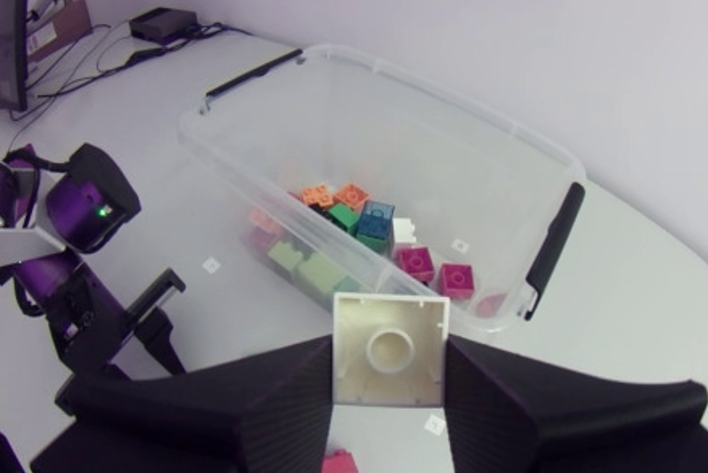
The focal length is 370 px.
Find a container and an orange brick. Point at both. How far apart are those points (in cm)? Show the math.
Container: pixel (331, 120), depth ≈ 38.0 cm
Orange brick: pixel (352, 194), depth ≈ 41.8 cm
Difference in the image plane ≈ 8.0 cm
Depth difference = 41.8 - 38.0 = 3.8 cm
Straight-line distance = √(difference in the image plane² + depth difference²) = √(8.0² + 3.8²) = 8.9 cm
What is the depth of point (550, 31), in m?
0.430
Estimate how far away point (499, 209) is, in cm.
32.8
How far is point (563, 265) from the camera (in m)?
0.424
